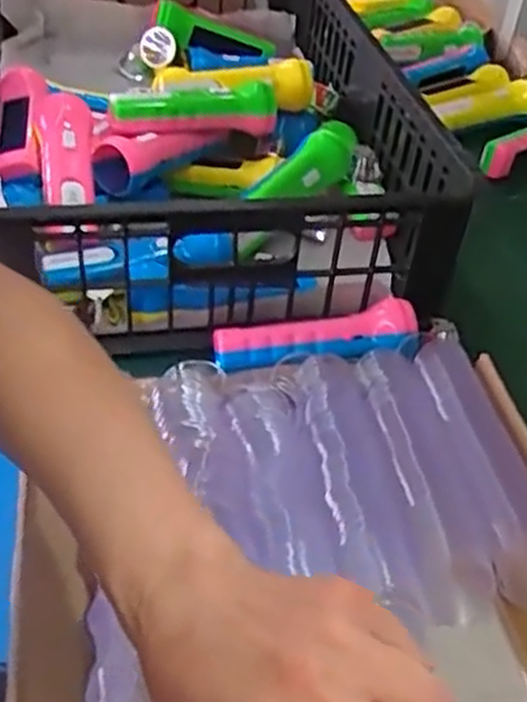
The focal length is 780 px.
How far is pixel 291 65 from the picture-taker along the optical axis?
0.803 m

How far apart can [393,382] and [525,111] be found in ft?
1.787

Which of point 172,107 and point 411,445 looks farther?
point 172,107

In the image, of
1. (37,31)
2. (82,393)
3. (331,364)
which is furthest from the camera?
(37,31)

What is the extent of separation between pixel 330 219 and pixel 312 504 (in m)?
0.208

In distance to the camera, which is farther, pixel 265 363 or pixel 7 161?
pixel 7 161

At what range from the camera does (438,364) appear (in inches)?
22.71

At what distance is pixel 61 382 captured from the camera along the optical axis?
340 millimetres

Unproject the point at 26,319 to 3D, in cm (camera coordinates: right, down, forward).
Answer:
(-10.9, -1.5, 36.2)

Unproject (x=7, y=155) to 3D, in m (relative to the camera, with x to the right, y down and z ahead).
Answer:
(-0.219, -0.166, 0.675)

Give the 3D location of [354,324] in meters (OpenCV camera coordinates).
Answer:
(0.070, -0.021, 0.605)

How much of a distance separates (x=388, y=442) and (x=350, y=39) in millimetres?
475

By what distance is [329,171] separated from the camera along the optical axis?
73.5 cm

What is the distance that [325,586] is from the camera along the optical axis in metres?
0.272

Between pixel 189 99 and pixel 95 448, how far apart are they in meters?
0.474

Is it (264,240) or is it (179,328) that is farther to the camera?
(264,240)

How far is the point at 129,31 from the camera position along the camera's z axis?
2.962 feet

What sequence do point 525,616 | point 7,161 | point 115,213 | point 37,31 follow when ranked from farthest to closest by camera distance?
1. point 37,31
2. point 7,161
3. point 115,213
4. point 525,616

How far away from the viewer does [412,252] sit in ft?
1.981

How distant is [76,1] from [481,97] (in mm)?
491

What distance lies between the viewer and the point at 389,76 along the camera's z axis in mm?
724

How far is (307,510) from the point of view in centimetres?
49.2
